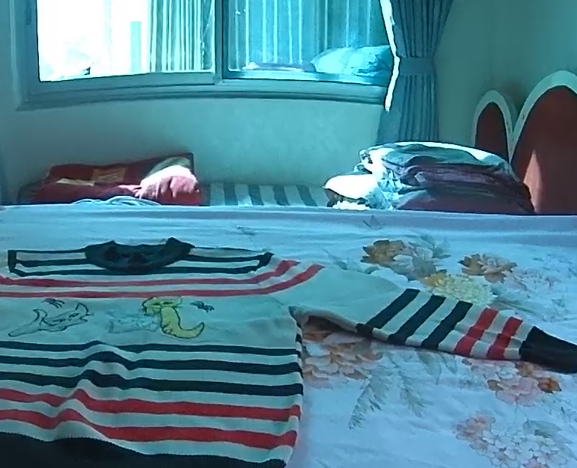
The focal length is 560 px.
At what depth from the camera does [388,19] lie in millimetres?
2289

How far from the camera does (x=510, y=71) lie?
2228mm

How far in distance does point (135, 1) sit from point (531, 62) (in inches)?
67.25

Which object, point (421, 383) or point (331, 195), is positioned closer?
point (421, 383)

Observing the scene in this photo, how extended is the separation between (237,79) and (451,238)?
5.459 feet

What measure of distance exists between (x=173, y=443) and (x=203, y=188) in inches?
77.15

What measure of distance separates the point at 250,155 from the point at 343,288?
1767 millimetres

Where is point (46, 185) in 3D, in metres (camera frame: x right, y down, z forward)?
(-0.916, -0.219, 2.020)

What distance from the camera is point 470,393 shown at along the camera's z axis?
544 mm

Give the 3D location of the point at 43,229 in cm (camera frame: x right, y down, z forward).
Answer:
(-43.6, -2.2, 94.3)

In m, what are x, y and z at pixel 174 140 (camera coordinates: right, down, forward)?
(-0.486, -0.420, 2.413)

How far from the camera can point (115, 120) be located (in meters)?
2.354

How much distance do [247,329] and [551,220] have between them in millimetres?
766

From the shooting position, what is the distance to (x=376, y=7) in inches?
96.52

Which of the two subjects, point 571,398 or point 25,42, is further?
point 25,42

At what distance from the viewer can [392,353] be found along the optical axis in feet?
1.992

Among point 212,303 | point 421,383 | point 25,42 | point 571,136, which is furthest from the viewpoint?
point 25,42

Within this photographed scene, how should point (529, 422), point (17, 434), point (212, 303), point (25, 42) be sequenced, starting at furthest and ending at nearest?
point (25, 42), point (212, 303), point (529, 422), point (17, 434)

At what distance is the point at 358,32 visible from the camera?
2.483 m

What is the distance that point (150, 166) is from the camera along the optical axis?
7.437 ft

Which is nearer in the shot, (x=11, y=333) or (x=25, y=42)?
(x=11, y=333)

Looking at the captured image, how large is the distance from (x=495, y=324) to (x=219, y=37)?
2.029 metres

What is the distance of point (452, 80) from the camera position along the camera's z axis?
239.8cm
